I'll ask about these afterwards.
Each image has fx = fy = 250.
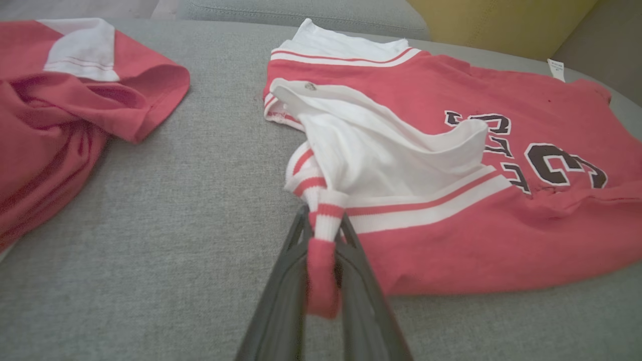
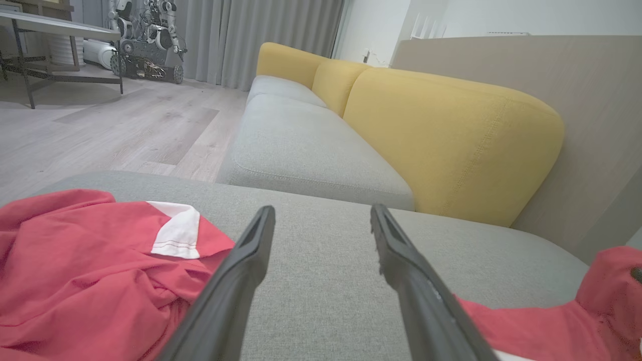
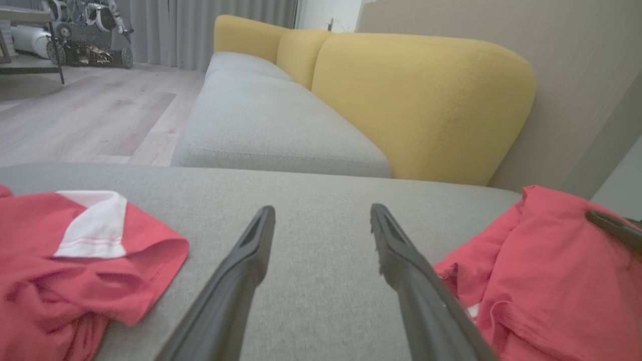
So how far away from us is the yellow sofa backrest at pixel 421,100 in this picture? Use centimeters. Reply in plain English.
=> 66.8cm from the camera.
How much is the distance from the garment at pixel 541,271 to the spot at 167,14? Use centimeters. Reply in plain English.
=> It comes to 383.5cm.
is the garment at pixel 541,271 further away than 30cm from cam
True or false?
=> false
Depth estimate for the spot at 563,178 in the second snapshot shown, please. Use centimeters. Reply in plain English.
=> That's 68.6cm.
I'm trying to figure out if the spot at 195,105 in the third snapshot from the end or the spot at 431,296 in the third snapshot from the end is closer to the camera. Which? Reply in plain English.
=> Pretty sure it's the spot at 431,296 in the third snapshot from the end.
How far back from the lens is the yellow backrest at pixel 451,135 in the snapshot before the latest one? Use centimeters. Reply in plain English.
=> Roughly 70.2cm.
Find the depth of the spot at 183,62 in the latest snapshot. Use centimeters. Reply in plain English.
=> About 301.4cm from the camera.
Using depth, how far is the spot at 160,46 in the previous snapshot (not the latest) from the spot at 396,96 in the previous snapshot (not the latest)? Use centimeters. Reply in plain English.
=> Just about 288.8cm.
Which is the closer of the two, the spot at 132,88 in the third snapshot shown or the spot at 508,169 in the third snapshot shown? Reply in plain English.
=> The spot at 508,169 in the third snapshot shown, by the look of it.
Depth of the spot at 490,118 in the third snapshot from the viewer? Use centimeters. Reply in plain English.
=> It's 62.1cm away.
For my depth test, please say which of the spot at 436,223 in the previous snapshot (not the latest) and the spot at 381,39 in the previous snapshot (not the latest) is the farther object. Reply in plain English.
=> The spot at 381,39 in the previous snapshot (not the latest) is the farther one.
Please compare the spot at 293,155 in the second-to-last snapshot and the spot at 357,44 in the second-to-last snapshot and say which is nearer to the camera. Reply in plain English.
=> The spot at 293,155 in the second-to-last snapshot is closer to the camera.
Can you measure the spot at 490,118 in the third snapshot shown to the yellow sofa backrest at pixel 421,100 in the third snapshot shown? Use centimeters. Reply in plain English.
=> Just about 18.0cm.
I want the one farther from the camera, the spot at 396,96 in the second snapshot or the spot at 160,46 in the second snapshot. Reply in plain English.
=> I think the spot at 160,46 in the second snapshot.
